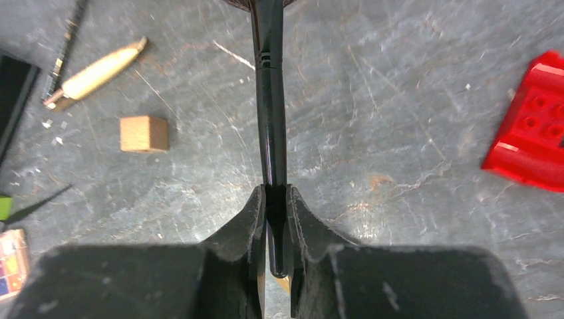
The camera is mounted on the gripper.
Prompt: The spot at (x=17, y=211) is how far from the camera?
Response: Roughly 31.6 cm.

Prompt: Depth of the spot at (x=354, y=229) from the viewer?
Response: Looks like 24.5 cm.

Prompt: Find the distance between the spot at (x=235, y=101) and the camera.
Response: Approximately 27.2 cm.

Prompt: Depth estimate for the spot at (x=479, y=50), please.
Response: Depth: 23.3 cm.

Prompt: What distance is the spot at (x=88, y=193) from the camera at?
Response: I'd estimate 29.9 cm.

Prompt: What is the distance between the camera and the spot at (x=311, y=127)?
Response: Depth: 25.7 cm.

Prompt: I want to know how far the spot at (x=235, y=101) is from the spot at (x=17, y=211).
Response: My estimate is 27.6 cm.

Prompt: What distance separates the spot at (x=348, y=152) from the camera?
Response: That's 25.0 cm.

